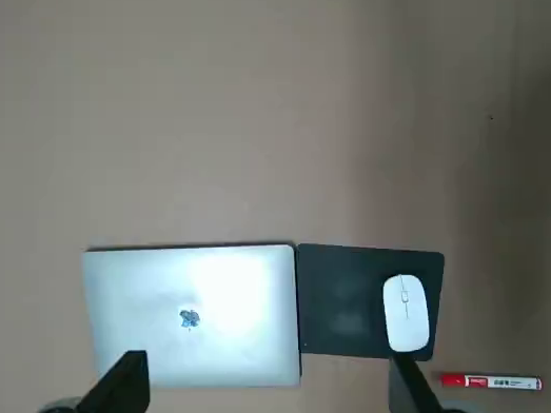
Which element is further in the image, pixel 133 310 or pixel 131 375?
pixel 133 310

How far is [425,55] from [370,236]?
0.817 feet

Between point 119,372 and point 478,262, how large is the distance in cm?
54.7

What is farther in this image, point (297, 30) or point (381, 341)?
point (381, 341)

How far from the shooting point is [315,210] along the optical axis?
1.857ft

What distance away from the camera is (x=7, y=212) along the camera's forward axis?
60.3 centimetres

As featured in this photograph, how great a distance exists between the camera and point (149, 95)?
22.31 inches

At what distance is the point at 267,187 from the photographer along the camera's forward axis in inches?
22.36

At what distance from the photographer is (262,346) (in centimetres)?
58.4

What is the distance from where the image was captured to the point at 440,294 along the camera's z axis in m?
0.56

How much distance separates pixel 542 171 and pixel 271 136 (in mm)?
368

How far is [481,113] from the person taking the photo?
0.53 meters

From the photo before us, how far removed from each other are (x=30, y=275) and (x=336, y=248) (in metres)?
0.45

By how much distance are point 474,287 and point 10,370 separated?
2.328 feet

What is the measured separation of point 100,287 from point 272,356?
26.8 centimetres

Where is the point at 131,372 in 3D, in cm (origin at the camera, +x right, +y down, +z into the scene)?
(-4.4, 5.1, 12.5)

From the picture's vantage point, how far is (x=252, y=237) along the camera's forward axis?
578mm

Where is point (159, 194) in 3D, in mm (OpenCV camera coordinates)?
(-162, -17, 582)

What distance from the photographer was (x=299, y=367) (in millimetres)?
585

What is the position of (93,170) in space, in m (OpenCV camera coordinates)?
(-0.255, -0.051, 0.585)

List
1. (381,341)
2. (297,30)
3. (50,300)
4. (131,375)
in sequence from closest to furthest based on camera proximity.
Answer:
(131,375) < (297,30) < (381,341) < (50,300)

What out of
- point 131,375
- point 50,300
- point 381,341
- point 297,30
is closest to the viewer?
point 131,375
